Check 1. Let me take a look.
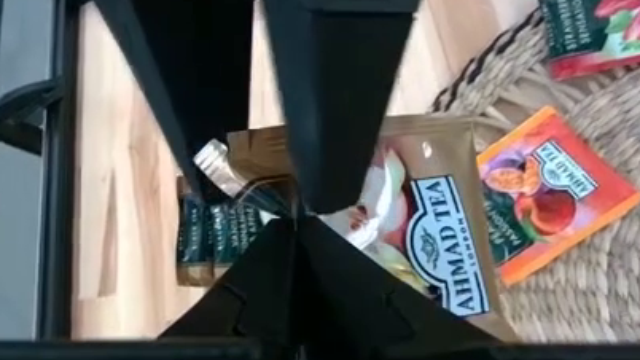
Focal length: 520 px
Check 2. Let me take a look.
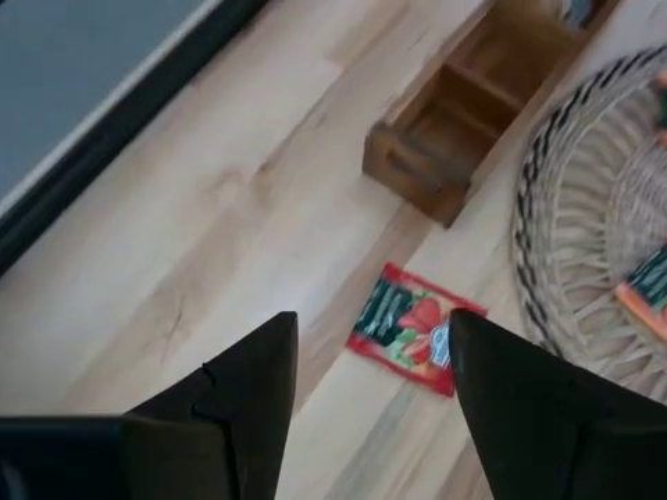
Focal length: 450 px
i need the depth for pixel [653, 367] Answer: 290 millimeters
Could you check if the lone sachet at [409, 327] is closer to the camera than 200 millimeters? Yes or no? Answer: no
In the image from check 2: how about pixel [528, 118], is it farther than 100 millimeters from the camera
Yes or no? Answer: yes
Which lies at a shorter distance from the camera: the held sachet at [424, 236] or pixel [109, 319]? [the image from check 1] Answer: the held sachet at [424, 236]
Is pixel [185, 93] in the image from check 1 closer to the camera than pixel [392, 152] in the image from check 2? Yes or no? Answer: yes
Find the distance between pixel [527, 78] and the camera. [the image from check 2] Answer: 355 millimeters
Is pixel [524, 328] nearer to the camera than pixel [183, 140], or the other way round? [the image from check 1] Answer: pixel [183, 140]
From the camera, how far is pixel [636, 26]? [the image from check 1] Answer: 282 millimeters
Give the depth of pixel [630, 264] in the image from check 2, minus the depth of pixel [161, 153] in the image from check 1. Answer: -92 millimeters
